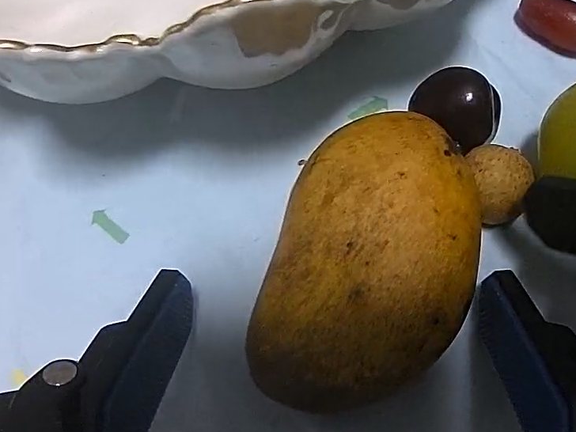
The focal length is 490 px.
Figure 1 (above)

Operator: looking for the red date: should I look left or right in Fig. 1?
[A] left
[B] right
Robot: B
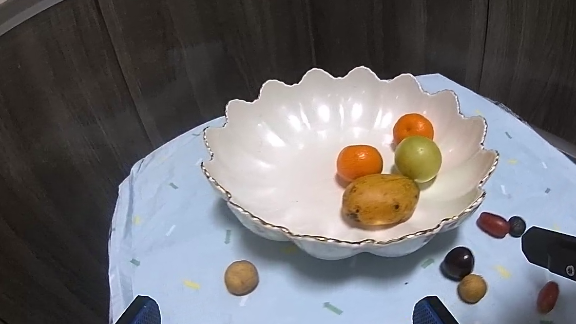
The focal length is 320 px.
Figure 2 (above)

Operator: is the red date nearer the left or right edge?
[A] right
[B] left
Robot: A
